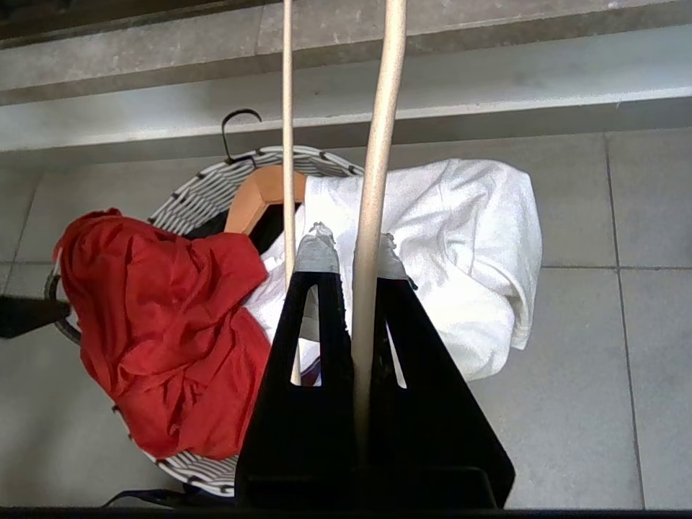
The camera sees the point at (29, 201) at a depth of 1091 mm.
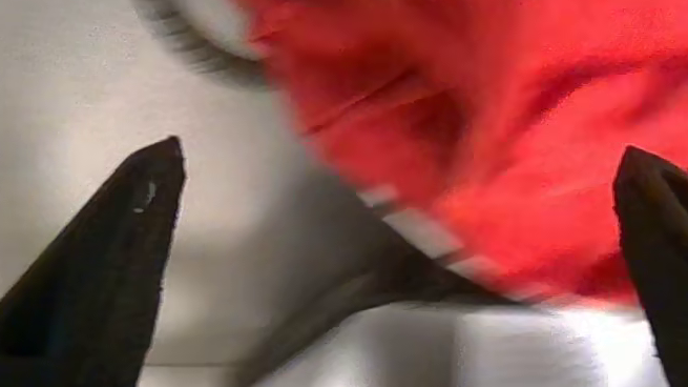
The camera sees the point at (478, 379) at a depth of 428 mm.
